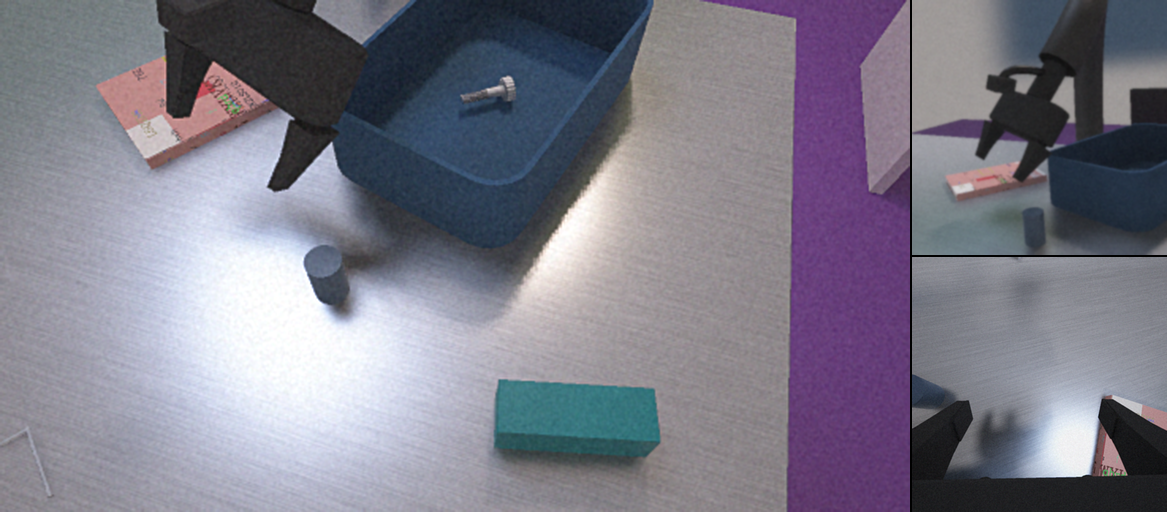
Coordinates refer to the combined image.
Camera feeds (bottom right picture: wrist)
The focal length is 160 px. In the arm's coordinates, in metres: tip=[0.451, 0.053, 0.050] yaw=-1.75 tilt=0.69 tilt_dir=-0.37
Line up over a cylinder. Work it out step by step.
Cylinder: at (926, 394)
Going straight down, the gripper lands at: (1026, 412)
Gap right in the picture ≈ -0.097 m
Gap up in the picture ≈ 0.016 m
Picture right, in the arm's axes = (cos(yaw), sin(yaw)) = (cos(-1.75), sin(-1.75)) = (-0.178, -0.984)
Picture up, in the arm's axes = (-sin(yaw), cos(yaw)) = (0.984, -0.178)
Move = gap right × picture right + gap up × picture up = -0.097 × (-0.178, -0.984) + 0.016 × (0.984, -0.178) = (0.033, 0.093) m
Goal = tip + move = (0.451, 0.053) + (0.033, 0.093) = (0.484, 0.146) m
Length of the move = √(0.033² + 0.093²) = 0.099 m
Already lined up (within 0.02 m)? 0.099 ≥ 0.02, so no
